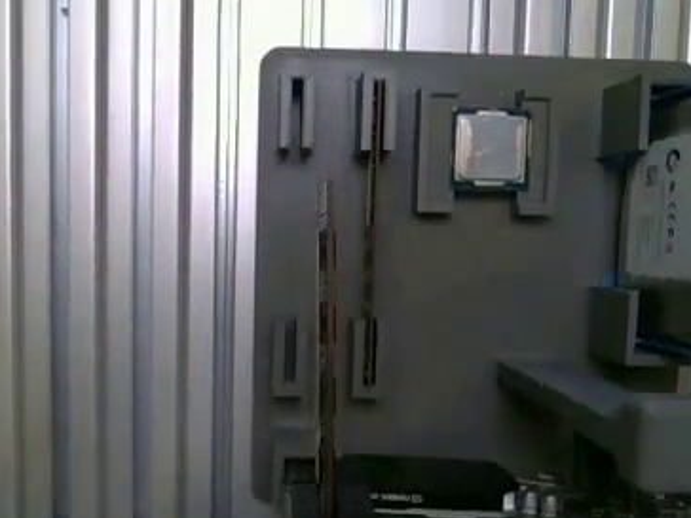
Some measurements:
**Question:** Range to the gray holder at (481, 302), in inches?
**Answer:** 14.1

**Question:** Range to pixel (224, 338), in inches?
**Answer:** 13.9

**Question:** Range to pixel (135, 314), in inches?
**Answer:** 13.7

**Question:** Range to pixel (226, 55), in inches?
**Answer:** 13.7

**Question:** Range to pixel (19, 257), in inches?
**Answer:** 13.4

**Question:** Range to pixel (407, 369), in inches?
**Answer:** 13.9

